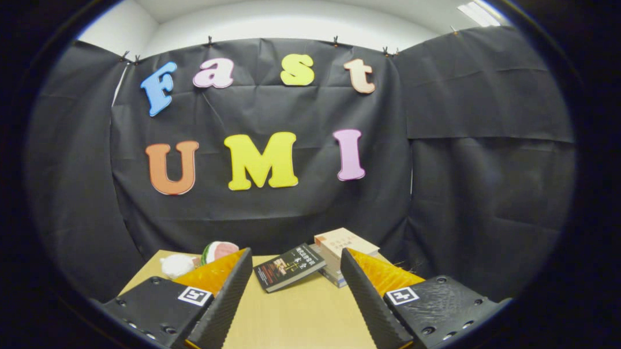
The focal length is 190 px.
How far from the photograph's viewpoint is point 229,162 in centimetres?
86.9

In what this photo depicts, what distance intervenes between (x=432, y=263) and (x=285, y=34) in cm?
191.8

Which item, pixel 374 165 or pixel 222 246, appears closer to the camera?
pixel 222 246

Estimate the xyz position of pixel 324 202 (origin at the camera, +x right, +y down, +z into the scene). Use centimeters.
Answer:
(7.5, 17.1, 97.3)

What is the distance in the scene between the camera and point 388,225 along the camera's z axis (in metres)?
1.066

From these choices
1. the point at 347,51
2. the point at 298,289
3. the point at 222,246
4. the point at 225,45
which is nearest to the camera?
the point at 298,289

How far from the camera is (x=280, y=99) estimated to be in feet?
2.981

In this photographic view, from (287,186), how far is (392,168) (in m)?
0.640

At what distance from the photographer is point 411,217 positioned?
1055mm

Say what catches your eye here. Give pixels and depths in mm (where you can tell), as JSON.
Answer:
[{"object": "tan table", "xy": [298, 322]}, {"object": "dark book", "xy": [289, 267], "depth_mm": 619}]

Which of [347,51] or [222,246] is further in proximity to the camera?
[347,51]

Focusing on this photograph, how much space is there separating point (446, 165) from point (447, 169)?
29mm

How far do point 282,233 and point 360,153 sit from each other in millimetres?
659

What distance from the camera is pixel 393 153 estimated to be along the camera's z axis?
1.059 meters

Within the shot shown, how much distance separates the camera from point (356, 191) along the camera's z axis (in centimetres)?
102.9

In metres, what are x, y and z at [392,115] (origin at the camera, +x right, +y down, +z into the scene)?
(0.529, -0.425, 1.051)

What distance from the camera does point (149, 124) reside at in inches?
28.56

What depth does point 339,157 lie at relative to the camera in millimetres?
986
